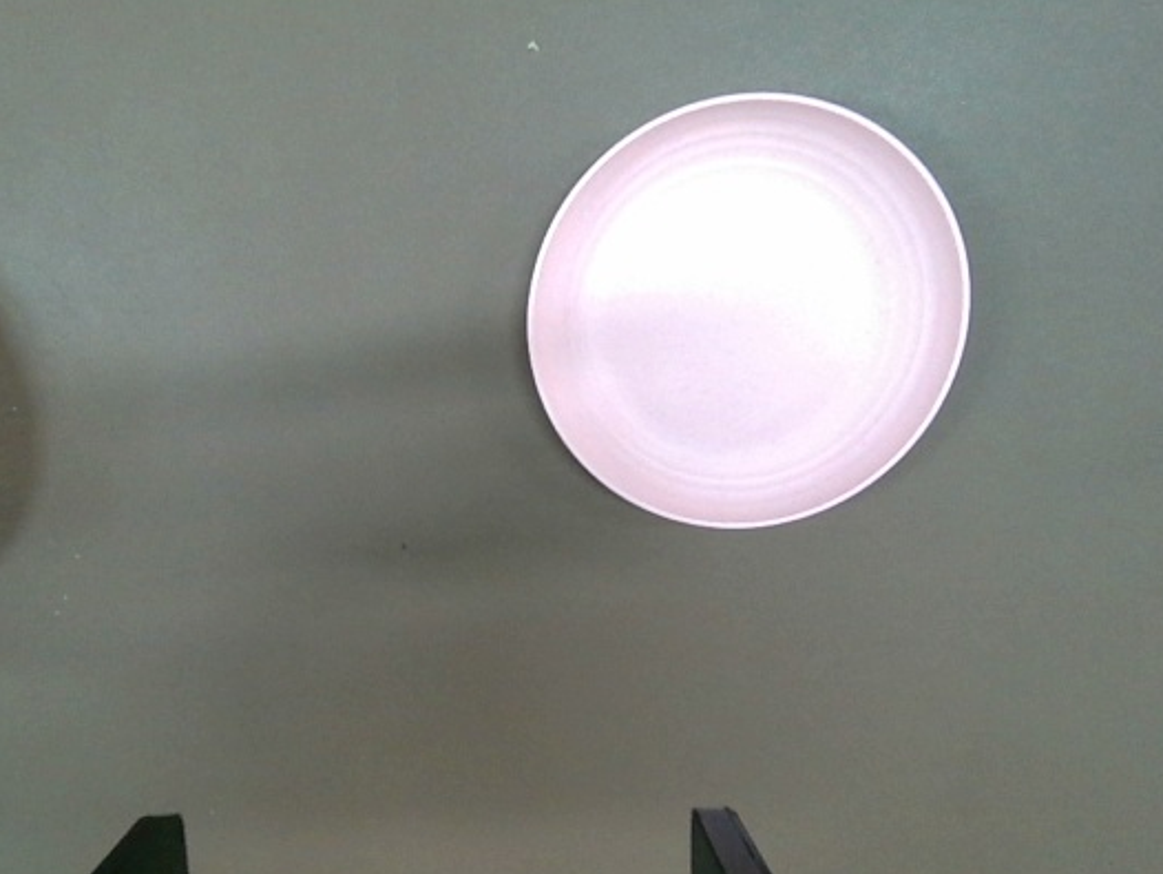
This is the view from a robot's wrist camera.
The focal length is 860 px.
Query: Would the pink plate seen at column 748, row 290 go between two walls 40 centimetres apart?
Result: Yep
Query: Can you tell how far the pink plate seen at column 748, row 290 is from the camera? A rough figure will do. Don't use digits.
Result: Forty centimetres
